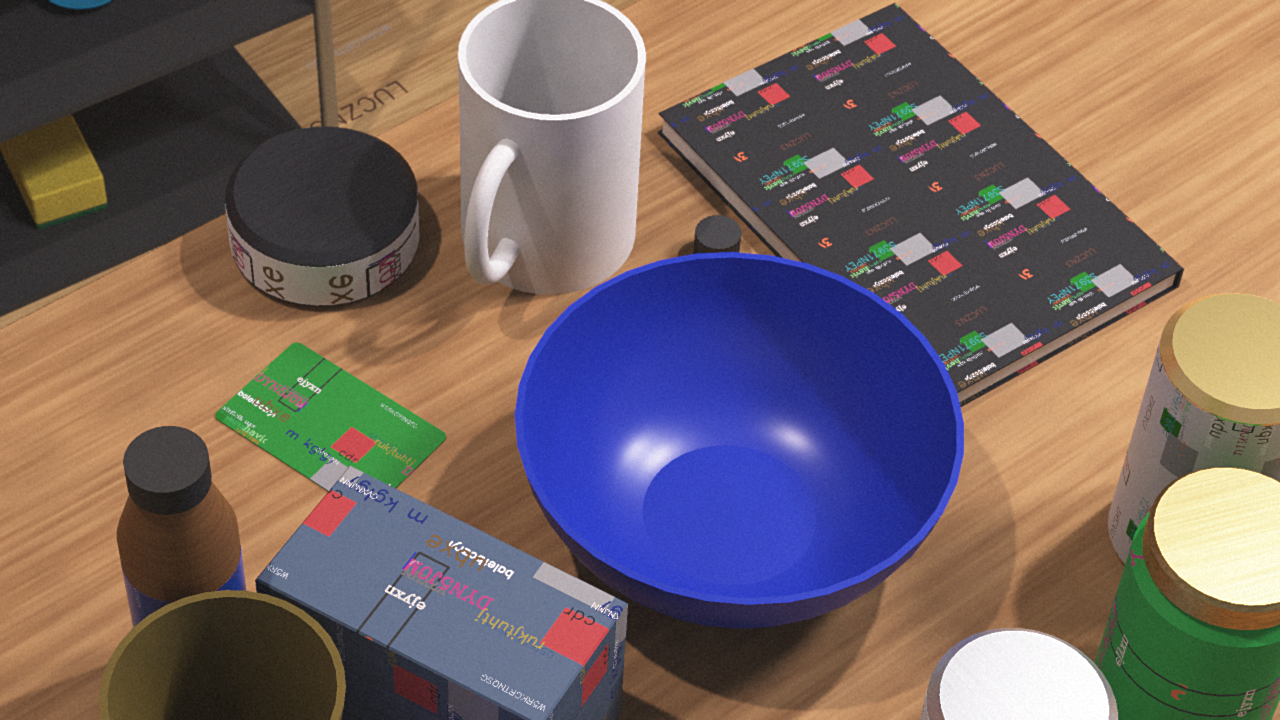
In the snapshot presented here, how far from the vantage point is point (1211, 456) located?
1.011 m

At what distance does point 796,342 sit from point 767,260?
0.130 feet

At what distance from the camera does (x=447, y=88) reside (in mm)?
2410

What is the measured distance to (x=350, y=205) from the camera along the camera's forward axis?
1.158 metres

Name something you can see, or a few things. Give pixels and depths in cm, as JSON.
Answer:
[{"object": "box", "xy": [447, 614], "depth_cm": 97.1}, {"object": "bowl", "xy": [738, 437], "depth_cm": 112.2}]

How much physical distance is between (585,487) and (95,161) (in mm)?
1337

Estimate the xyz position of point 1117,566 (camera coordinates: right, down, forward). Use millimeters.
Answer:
(198, 86, 1093)

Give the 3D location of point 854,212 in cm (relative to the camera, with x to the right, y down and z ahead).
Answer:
(9.7, -6.7, 119.8)

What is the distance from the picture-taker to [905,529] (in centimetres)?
106.0

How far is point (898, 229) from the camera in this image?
1.192m

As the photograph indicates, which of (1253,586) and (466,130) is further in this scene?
(466,130)

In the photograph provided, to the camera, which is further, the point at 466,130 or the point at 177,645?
the point at 466,130

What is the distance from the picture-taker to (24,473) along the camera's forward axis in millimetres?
1101

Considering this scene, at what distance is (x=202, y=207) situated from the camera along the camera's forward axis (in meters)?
2.293

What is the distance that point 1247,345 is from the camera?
101.2cm

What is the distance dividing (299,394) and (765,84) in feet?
0.911

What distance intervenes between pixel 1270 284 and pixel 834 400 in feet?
0.742
